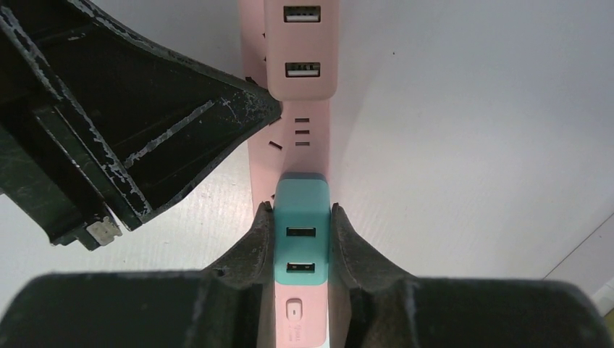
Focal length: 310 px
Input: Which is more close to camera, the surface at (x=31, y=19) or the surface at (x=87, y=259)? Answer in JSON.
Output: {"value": "surface at (x=31, y=19)"}
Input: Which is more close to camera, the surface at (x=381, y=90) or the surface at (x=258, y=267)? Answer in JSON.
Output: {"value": "surface at (x=258, y=267)"}
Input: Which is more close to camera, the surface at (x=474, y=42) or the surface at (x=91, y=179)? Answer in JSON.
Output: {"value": "surface at (x=91, y=179)"}
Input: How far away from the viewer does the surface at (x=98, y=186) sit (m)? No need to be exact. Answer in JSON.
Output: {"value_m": 0.10}
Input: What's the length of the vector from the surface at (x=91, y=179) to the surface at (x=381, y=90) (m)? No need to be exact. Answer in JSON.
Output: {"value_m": 0.15}
